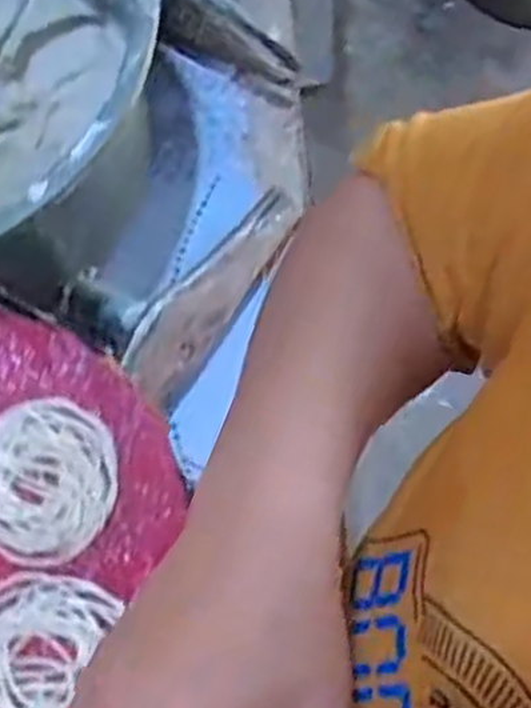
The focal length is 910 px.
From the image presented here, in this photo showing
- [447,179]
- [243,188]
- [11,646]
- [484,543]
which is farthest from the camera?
[243,188]

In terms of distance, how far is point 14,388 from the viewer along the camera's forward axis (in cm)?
44.2

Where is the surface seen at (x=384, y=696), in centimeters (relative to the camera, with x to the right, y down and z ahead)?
(4.2, 12.2, 32.0)

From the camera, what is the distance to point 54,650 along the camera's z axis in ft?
1.266

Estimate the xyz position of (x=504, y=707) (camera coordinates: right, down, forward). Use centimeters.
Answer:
(7.3, 10.8, 27.3)

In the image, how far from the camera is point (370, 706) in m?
0.328

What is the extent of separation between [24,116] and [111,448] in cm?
43.2

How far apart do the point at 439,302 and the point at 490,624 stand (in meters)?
0.122

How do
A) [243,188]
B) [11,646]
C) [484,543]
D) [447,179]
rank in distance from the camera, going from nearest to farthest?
[484,543] < [447,179] < [11,646] < [243,188]

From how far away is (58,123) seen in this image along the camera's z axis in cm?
77.0

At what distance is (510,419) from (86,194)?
0.488 meters

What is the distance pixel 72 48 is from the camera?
0.782 meters

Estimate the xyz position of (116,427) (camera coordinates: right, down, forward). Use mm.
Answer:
(-69, 34, 425)

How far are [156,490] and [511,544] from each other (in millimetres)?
182

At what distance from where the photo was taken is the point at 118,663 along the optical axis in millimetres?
248

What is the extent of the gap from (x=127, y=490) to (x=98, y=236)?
1.202 feet

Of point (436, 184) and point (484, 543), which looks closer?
point (484, 543)

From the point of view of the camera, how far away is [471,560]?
0.971ft

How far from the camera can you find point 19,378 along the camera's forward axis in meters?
0.443

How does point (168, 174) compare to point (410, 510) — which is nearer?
point (410, 510)

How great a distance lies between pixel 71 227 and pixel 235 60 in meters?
0.206

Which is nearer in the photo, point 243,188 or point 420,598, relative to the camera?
point 420,598

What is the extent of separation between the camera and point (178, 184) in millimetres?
795
